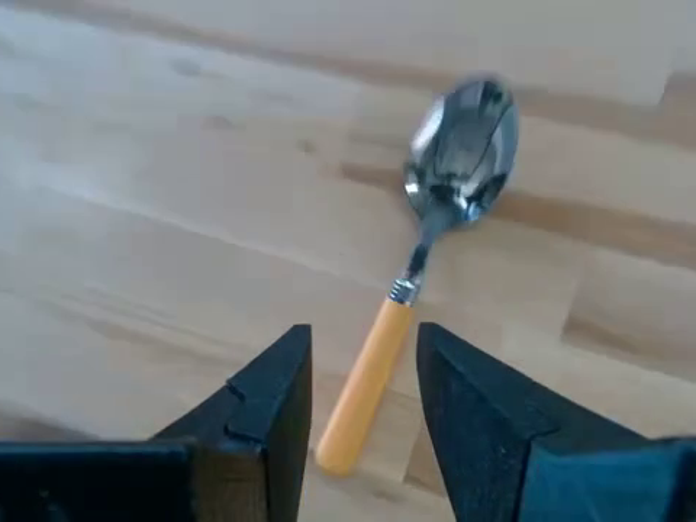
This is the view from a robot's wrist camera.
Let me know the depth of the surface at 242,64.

0.213 meters

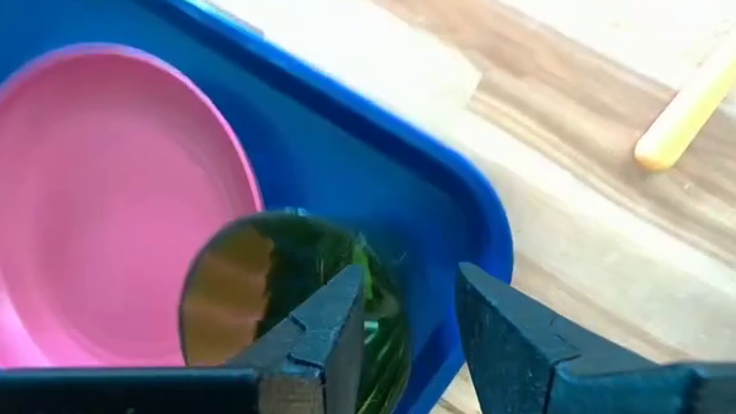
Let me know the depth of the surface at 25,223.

0.313 meters

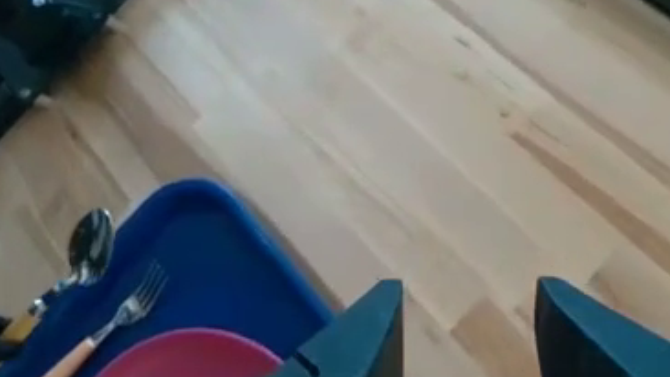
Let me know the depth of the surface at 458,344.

0.413 meters

